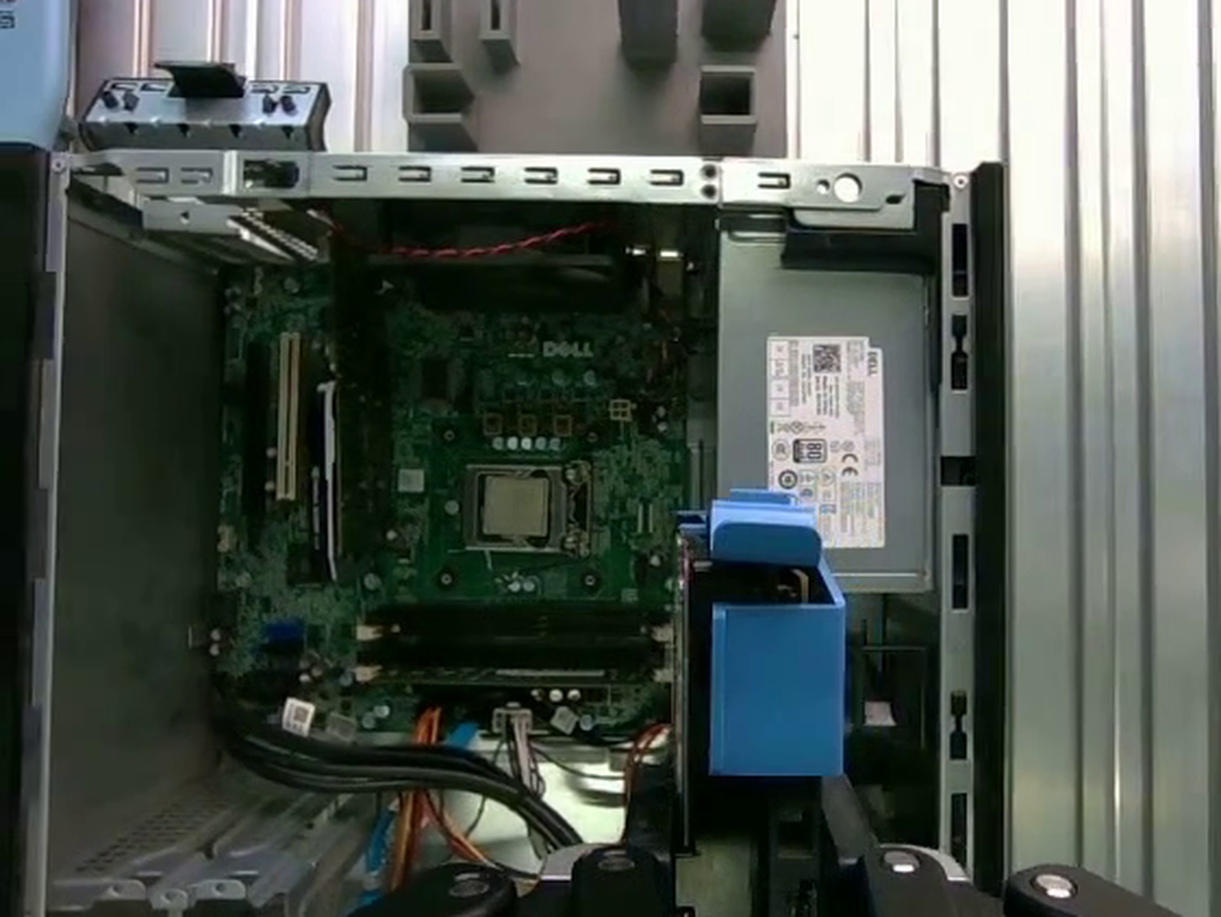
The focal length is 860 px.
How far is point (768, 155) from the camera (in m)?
0.473
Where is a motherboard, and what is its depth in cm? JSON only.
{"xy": [457, 490], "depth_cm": 44.8}
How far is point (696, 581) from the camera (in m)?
0.135
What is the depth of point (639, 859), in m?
0.111
